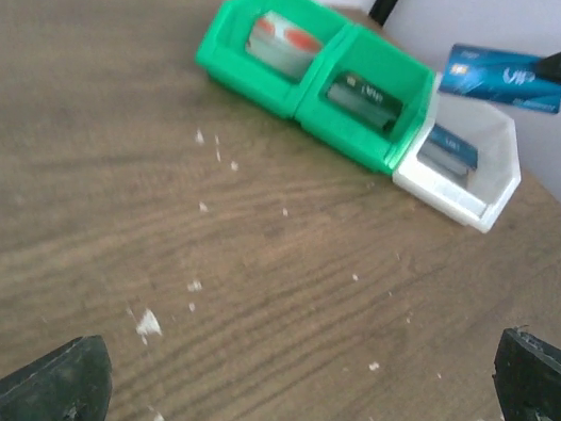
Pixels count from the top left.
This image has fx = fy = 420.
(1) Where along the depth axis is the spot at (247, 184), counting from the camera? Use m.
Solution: 0.388 metres or so.
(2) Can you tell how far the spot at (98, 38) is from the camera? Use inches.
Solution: It's about 17.5 inches away.
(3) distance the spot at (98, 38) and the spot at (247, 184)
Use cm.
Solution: 23.3 centimetres or so.
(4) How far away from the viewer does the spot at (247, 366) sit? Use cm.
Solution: Roughly 28.1 centimetres.
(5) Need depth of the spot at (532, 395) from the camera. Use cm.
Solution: I'd estimate 7.8 centimetres.
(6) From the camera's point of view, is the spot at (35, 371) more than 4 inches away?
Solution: no
